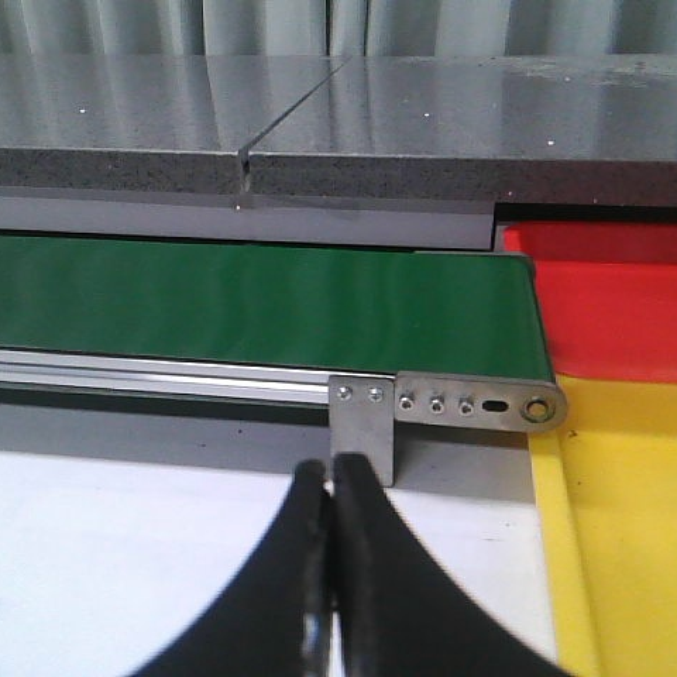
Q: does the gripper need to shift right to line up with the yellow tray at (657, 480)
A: yes
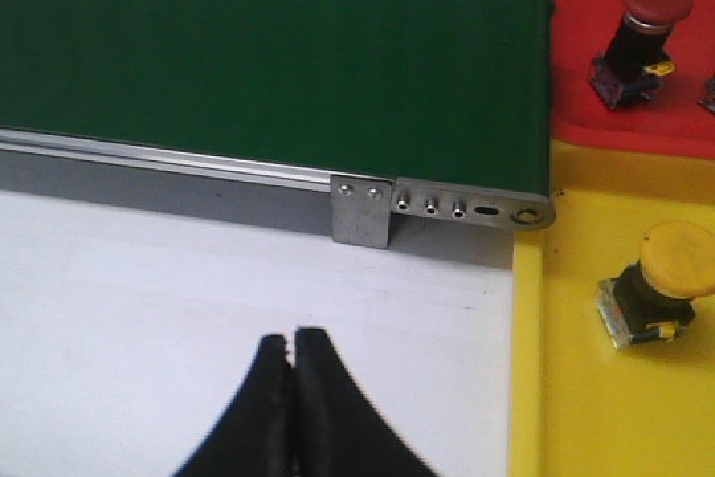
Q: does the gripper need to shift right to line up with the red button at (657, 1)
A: yes
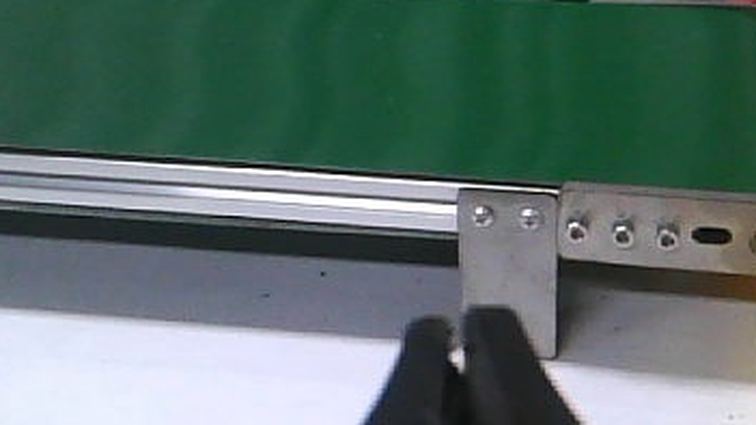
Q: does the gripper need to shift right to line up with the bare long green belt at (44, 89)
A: no
